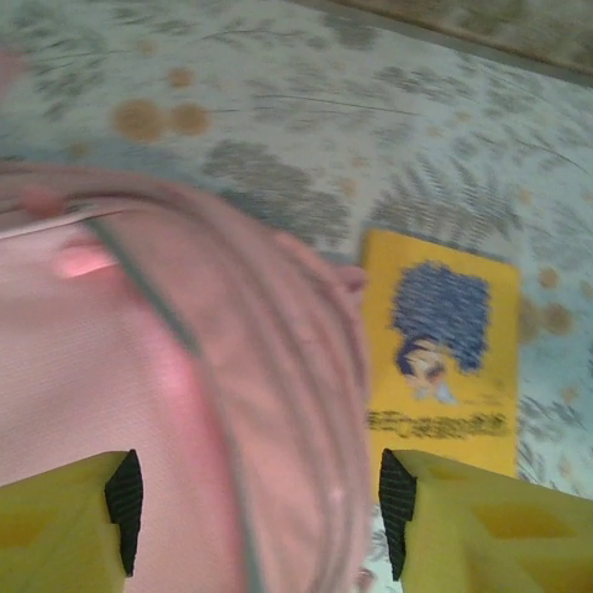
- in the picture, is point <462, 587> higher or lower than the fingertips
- lower
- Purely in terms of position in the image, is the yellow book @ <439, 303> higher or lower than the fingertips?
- higher
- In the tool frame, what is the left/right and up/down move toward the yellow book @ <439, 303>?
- right 0.149 m and down 0.103 m
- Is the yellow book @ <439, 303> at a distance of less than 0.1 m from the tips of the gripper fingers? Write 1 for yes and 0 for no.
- 0
